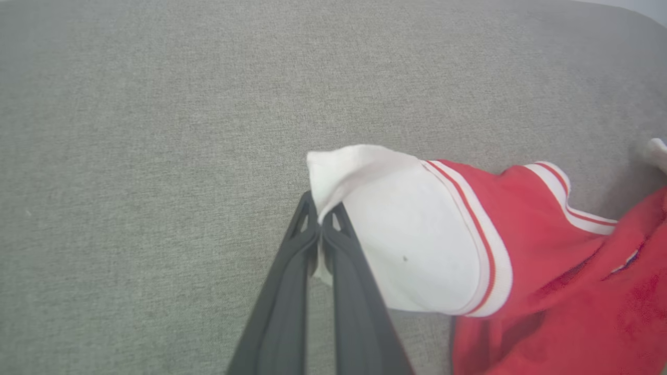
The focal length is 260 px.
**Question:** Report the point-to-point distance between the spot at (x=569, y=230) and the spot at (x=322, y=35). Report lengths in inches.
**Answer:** 10.2

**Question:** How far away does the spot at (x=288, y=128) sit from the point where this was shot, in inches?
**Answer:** 7.7

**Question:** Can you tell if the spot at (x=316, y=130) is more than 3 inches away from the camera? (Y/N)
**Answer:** Y

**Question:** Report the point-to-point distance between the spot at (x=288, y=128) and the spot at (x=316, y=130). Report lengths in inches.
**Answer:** 0.8

